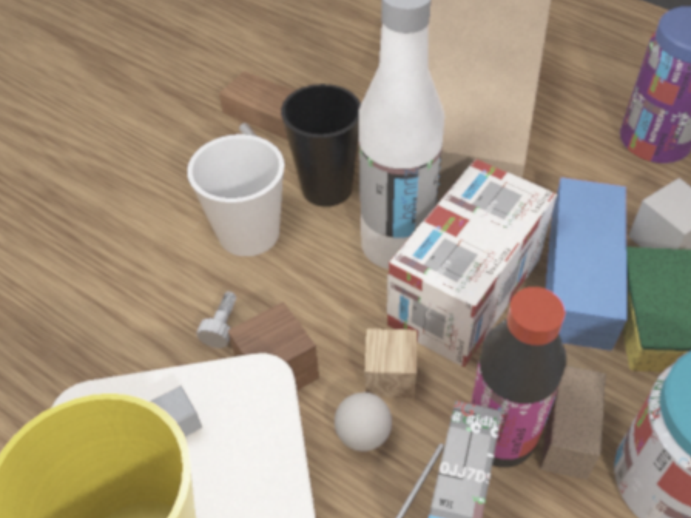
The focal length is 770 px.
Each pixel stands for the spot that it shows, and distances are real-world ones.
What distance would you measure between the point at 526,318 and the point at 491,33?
0.391m

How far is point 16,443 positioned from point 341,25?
2.015ft

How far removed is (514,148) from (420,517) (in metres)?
0.298

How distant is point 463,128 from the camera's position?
0.634 meters

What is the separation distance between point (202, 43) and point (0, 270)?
1.069 feet

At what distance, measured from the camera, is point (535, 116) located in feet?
2.445

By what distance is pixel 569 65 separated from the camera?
0.794m

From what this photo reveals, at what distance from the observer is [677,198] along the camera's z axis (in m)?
0.613

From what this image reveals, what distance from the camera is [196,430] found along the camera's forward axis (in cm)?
45.1

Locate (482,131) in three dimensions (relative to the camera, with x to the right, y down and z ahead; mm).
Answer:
(113, -105, 632)

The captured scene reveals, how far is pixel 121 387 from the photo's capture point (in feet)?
1.551

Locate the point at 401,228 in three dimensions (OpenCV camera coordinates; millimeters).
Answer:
(43, -23, 590)

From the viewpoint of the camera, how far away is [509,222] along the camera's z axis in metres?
0.554

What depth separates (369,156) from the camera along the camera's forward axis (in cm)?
54.7
